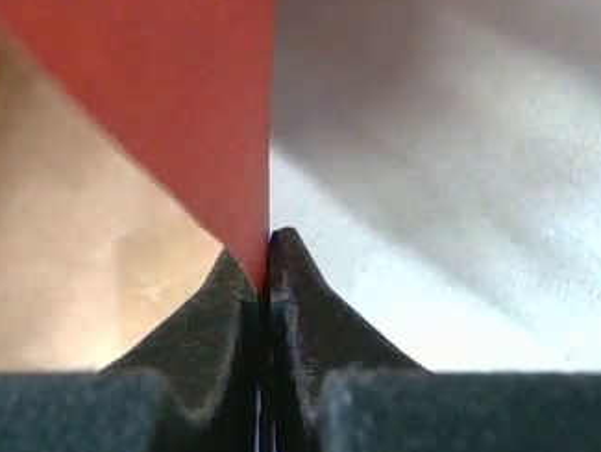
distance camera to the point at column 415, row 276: 9.7 inches.
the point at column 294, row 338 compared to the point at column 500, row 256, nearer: The point at column 294, row 338.
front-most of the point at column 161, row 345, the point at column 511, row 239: The point at column 161, row 345.
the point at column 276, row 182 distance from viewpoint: 11.4 inches.
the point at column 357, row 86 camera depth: 9.2 inches.
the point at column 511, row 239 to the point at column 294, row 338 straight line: 5.2 inches.
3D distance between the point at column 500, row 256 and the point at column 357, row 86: 2.7 inches.
